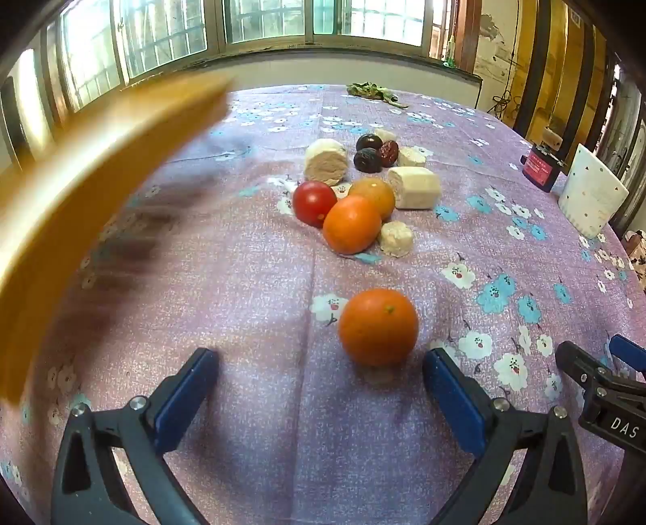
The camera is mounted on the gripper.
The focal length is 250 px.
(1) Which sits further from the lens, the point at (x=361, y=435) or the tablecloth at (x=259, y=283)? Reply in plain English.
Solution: In terms of distance to the camera, between the tablecloth at (x=259, y=283) and the point at (x=361, y=435) the larger belongs to the tablecloth at (x=259, y=283).
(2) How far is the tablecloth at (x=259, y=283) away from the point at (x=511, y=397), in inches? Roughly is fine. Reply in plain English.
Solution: A straight line from the tablecloth at (x=259, y=283) to the point at (x=511, y=397) would be 6 inches long.
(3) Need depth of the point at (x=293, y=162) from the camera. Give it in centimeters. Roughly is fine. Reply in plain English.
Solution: Looking through the camera, the point at (x=293, y=162) is about 21 centimeters away.
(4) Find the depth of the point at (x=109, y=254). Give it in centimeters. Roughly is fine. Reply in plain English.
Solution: Measured from the camera, the point at (x=109, y=254) is 15 centimeters away.
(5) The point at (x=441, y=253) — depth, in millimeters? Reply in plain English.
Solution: From where the picture was taken, the point at (x=441, y=253) is about 149 millimeters away.
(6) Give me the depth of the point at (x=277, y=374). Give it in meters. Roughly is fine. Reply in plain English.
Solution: Looking through the camera, the point at (x=277, y=374) is about 0.11 meters away.
